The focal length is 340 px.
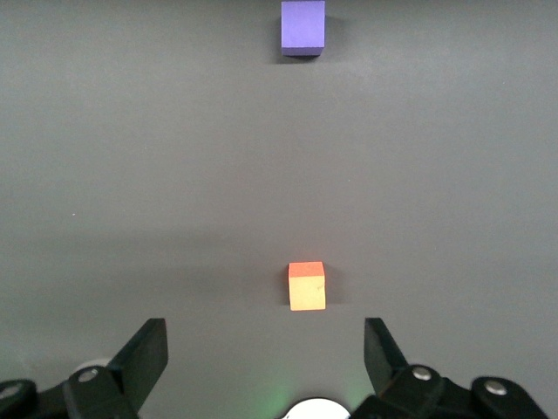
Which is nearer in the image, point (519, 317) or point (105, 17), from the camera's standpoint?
point (105, 17)

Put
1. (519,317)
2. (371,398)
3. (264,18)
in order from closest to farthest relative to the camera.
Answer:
(371,398) < (264,18) < (519,317)

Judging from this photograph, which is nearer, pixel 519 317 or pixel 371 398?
pixel 371 398

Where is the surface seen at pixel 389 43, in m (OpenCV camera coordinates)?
(0.170, -0.264, 0.528)

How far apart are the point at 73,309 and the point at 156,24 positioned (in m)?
0.547

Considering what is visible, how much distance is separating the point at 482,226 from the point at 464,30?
326mm

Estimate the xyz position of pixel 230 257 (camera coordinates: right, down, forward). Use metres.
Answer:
(-0.093, 0.085, 0.622)

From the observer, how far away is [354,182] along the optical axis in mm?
582

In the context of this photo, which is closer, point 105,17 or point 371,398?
point 371,398

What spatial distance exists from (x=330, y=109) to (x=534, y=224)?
1.360 ft

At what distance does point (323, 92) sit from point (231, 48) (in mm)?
164

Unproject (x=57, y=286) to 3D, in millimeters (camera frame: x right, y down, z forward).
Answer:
(-434, 147, 647)

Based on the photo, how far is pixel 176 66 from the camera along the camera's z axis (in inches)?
21.49

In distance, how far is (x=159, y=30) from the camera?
1.749 feet

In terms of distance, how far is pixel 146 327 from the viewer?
0.135m

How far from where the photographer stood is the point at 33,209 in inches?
24.08

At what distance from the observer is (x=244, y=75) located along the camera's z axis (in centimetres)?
54.6

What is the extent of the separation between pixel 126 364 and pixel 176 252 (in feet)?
1.733

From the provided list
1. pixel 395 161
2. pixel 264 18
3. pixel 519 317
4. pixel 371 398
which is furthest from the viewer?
pixel 519 317

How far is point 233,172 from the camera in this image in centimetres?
58.4

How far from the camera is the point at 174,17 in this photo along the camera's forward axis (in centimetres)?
52.8

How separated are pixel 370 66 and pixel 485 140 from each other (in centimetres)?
23.0

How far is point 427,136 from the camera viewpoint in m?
0.560
